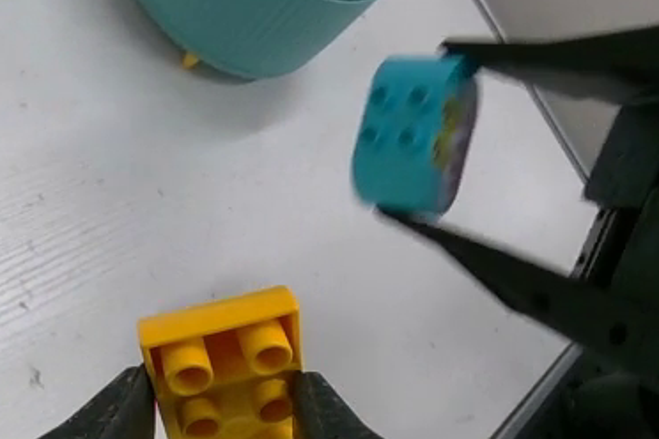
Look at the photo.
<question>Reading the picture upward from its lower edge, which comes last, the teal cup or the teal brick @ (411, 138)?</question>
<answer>the teal cup</answer>
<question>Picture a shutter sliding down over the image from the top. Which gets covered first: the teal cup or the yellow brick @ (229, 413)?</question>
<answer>the teal cup</answer>
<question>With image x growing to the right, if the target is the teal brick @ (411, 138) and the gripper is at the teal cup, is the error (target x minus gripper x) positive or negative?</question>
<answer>positive</answer>
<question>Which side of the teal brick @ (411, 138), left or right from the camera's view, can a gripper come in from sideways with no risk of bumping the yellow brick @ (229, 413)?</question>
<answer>right</answer>
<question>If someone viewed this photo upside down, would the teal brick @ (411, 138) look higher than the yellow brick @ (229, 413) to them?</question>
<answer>no</answer>
